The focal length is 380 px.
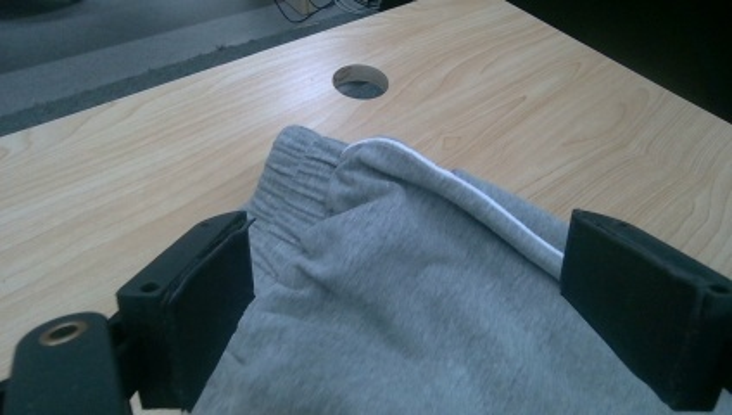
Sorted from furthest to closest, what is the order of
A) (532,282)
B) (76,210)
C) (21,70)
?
(21,70) > (76,210) > (532,282)

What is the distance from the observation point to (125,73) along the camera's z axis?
47.28 inches

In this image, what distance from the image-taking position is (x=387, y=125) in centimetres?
29.9

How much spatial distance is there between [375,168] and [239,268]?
0.102 m

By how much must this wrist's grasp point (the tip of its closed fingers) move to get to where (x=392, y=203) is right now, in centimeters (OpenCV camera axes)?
(0.2, -0.9, 5.9)

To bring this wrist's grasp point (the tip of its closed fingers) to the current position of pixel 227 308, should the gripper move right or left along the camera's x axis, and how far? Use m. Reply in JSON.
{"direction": "left", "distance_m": 0.039}

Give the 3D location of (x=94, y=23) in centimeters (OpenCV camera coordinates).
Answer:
(-98.9, -66.5, 134.5)

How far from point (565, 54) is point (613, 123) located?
0.345 feet

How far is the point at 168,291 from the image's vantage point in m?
0.062

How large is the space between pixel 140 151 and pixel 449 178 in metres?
0.219

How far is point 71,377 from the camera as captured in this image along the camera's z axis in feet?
0.162

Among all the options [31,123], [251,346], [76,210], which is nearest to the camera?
[251,346]

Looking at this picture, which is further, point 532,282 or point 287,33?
point 287,33

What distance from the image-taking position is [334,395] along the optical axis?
0.434ft

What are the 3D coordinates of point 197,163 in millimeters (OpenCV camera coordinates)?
(-118, -30, 259)

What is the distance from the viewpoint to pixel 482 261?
0.177 metres

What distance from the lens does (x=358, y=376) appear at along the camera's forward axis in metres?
0.147

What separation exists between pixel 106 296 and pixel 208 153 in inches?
4.41

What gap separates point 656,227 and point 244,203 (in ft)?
0.937

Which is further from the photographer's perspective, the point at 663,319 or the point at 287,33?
the point at 287,33

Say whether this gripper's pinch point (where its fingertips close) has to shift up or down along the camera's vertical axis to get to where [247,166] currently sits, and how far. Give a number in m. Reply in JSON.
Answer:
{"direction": "up", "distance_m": 0.036}

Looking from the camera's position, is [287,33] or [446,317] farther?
[287,33]

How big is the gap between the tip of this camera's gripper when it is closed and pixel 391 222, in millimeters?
56

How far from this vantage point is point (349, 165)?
7.01 inches

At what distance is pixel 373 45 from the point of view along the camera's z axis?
1.196 feet

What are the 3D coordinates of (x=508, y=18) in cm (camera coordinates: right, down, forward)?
(16.0, -21.3, 42.1)

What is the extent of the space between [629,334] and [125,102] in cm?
33.8
